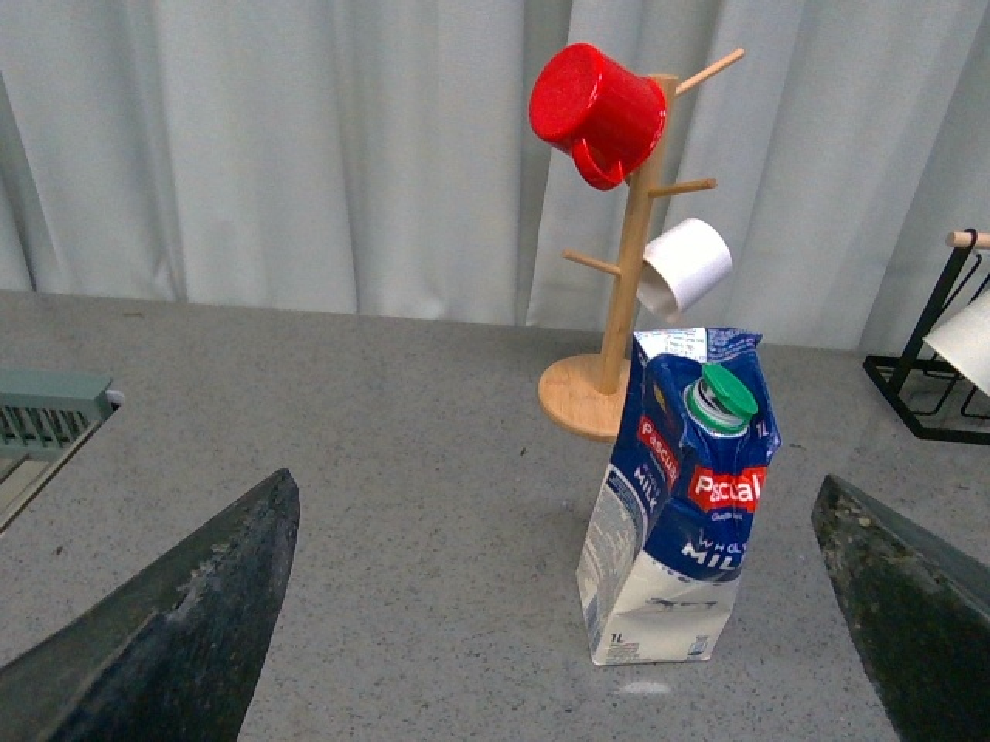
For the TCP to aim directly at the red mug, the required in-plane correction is 6cm to the right and 2cm up.
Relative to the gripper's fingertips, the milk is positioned 8cm to the right, 12cm down and 14cm forward.
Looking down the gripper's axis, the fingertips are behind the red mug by 35cm.
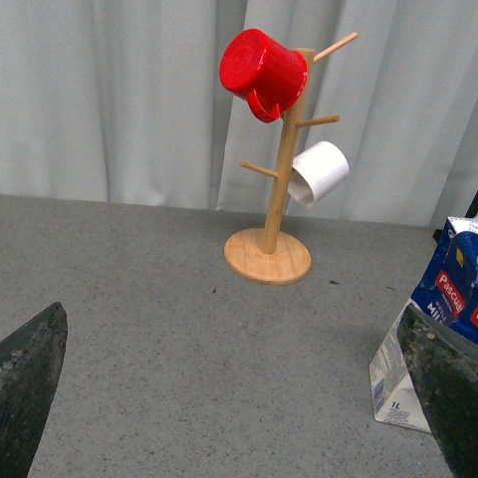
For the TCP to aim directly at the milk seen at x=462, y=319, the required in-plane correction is 19cm to the right and 13cm down.
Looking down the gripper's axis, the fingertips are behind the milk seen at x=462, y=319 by 15cm.
